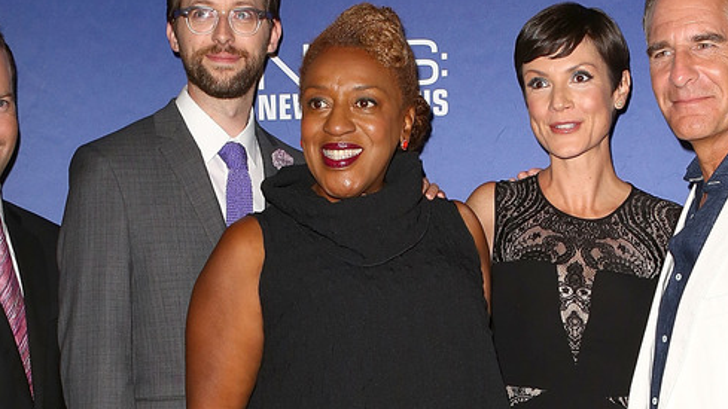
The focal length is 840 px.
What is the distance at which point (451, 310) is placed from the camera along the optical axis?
177 centimetres

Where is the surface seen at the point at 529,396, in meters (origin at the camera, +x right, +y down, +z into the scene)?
(0.45, 0.53, 2.28)

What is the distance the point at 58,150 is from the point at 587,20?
2075 millimetres

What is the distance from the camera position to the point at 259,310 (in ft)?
5.56

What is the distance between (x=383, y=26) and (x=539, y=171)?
3.17 ft

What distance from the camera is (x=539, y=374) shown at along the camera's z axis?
7.46ft

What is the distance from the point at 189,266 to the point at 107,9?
4.99 feet

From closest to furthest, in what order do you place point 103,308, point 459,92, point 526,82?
point 103,308, point 526,82, point 459,92

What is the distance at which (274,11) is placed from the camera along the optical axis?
254 cm

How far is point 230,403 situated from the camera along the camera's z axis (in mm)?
1705

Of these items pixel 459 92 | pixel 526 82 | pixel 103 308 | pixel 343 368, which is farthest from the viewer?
pixel 459 92

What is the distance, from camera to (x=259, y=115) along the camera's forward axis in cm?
323

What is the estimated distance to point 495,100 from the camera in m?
3.09

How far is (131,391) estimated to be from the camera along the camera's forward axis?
2.14 meters

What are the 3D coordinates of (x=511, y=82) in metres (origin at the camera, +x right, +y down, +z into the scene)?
(0.54, -0.45, 3.08)

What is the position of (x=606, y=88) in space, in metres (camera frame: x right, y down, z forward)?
(0.70, -0.34, 2.43)

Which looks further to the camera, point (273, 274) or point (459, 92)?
point (459, 92)

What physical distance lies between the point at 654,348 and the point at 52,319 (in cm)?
166

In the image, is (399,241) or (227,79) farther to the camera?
(227,79)

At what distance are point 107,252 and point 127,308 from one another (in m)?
0.15

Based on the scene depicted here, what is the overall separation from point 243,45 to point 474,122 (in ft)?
3.42

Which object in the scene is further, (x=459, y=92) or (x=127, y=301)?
(x=459, y=92)

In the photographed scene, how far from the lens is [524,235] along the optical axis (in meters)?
2.39
